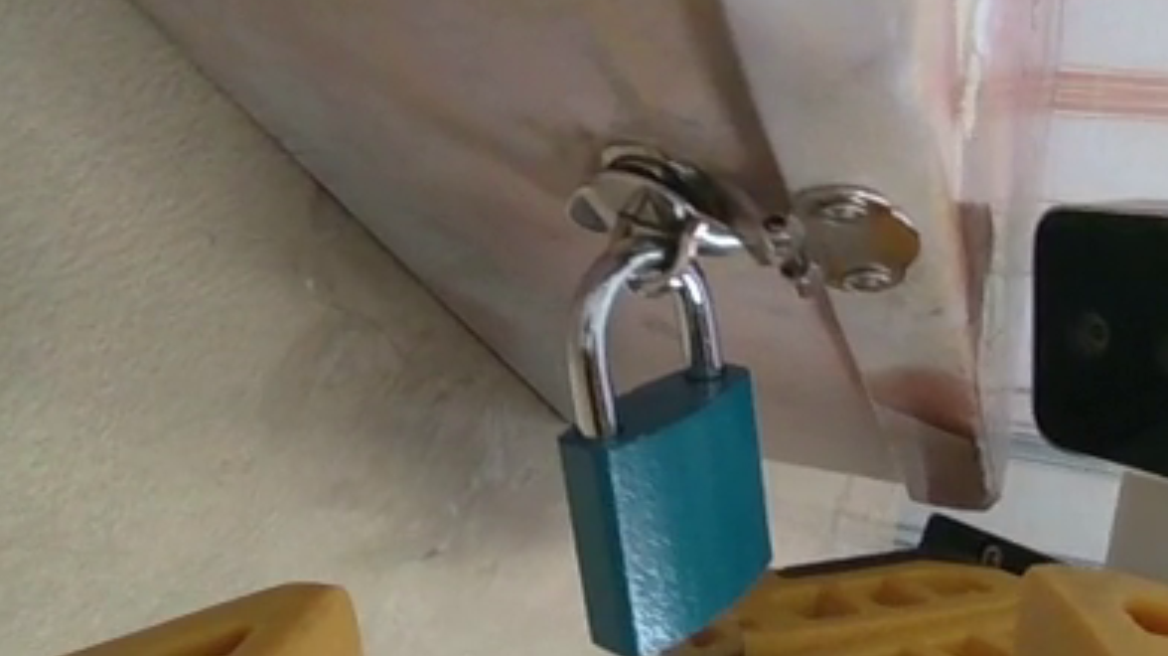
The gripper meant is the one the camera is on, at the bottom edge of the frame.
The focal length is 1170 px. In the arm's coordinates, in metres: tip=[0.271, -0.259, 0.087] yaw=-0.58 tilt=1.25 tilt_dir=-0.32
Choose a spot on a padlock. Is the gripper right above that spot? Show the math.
Padlock: pixel (668, 523)
Where the gripper would land: (13, 488)
Offset right in the picture ≈ 0.025 m
Offset up in the picture ≈ -0.005 m
Picture right, in the arm's axes = (cos(yaw), sin(yaw)) = (cos(-0.58), sin(-0.58)) = (0.836, -0.548)
Picture up, in the arm's axes = (-sin(yaw), cos(yaw)) = (0.548, 0.836)
Move = offset right × picture right + offset up × picture up = 0.025 × (0.836, -0.548) + (-0.005) × (0.548, 0.836) = (0.018, -0.018) m
Target = tip + move = (0.271, -0.259) + (0.018, -0.018) = (0.289, -0.277) m
Distance to move = √(0.018² + (-0.018)²) = 0.025 m
Lined up (within 0.02 m)? 0.025 ≥ 0.02, so no
